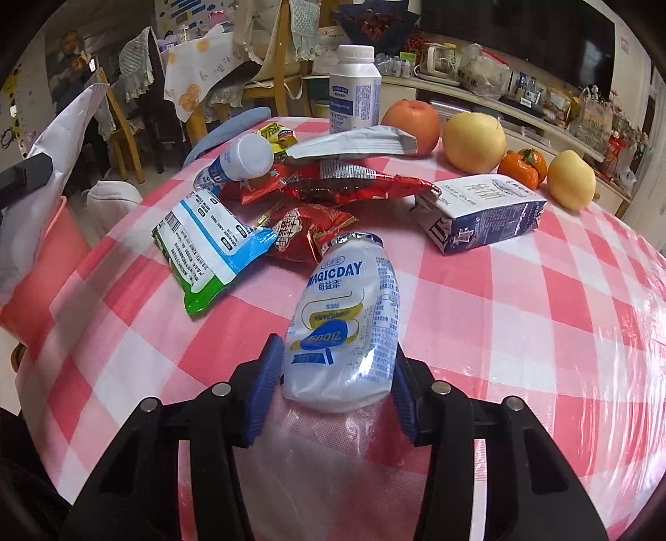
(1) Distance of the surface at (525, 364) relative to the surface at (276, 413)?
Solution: 145 millimetres or so.
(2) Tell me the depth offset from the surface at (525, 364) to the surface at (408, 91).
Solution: The surface at (408, 91) sits 857 millimetres further back.
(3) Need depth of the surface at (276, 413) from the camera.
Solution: Its depth is about 108 millimetres.
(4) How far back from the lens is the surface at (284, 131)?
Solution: I'd say 226 millimetres.
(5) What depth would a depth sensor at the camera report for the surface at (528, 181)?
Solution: I'd estimate 215 millimetres.
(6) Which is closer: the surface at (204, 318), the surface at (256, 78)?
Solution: That's the surface at (204, 318).
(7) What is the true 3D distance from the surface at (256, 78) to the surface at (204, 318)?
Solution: It's about 1351 millimetres.
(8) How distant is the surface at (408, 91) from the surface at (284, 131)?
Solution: It comes to 1135 millimetres.
